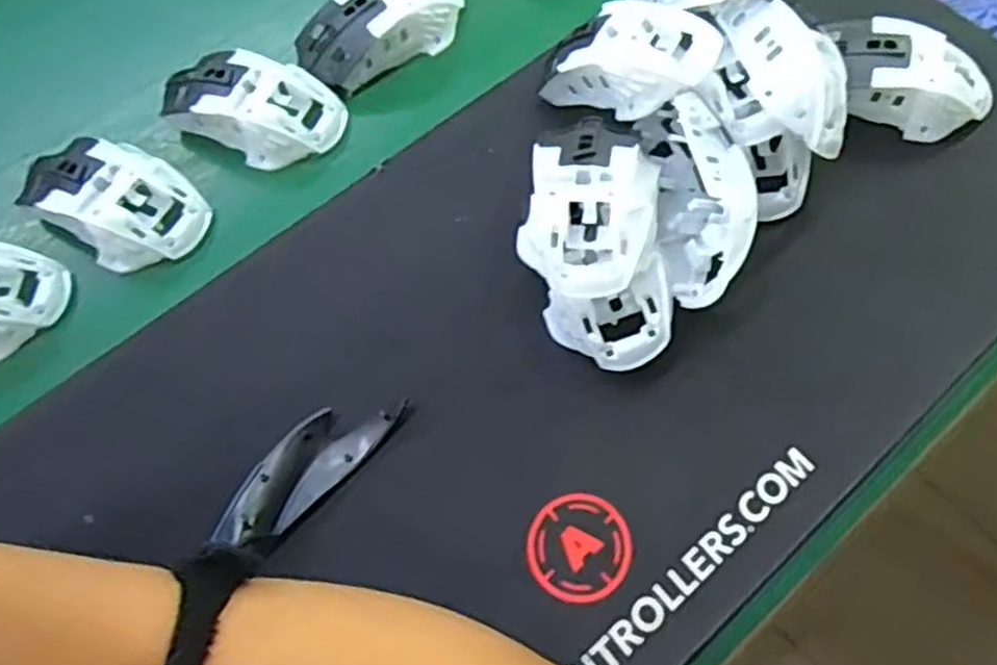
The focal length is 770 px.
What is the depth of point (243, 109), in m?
0.453
